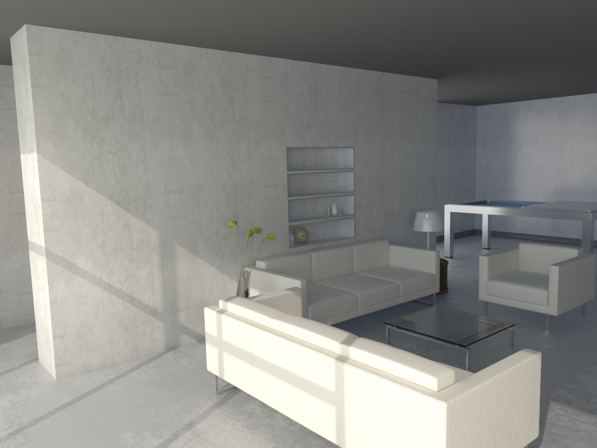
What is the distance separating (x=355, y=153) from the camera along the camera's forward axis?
559 cm

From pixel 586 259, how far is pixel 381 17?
9.81 feet

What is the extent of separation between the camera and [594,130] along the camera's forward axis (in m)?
8.38

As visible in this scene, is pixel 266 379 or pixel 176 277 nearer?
pixel 266 379

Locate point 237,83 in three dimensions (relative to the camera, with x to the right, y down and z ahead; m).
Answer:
(-0.54, -1.24, 4.57)

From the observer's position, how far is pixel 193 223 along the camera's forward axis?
14.4 ft

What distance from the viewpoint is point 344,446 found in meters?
2.49

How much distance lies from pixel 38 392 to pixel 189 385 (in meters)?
1.03

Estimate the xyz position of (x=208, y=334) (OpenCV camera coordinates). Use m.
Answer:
(-0.60, 0.73, 3.43)

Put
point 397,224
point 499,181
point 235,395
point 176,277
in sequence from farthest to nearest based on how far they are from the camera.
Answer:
point 499,181
point 397,224
point 176,277
point 235,395

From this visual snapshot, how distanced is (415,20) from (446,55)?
4.58ft

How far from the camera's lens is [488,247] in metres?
8.62

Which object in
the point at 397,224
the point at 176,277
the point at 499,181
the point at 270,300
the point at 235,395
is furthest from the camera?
the point at 499,181

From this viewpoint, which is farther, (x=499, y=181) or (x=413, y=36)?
(x=499, y=181)

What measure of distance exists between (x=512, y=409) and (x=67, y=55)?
3.56m

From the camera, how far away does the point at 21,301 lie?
5.09 metres

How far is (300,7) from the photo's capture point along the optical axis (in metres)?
3.25

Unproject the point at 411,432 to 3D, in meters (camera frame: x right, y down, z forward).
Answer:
(0.47, 0.87, 2.15)

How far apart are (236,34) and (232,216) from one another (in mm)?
1565

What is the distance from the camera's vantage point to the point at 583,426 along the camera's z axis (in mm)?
2949

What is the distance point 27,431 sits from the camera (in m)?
3.05

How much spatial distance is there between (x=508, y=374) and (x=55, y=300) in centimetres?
305

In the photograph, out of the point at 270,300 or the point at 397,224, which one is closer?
the point at 270,300
